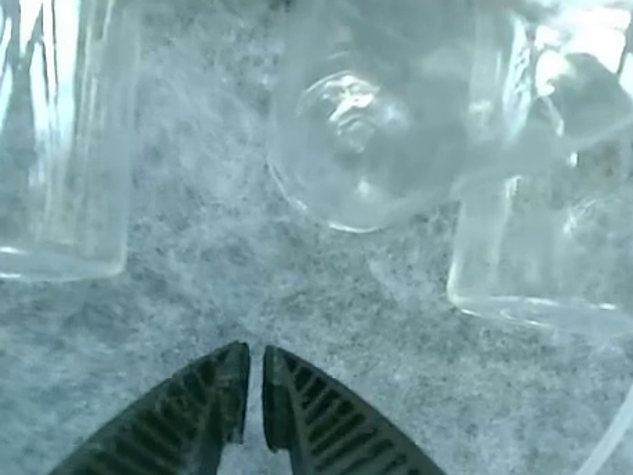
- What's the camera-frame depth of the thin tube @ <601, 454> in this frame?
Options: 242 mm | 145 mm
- 145 mm
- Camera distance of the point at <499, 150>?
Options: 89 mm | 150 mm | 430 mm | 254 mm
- 150 mm
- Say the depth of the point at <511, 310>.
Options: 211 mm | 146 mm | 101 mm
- 146 mm
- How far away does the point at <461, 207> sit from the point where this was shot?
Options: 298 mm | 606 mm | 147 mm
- 147 mm
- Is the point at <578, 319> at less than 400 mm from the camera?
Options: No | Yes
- Yes
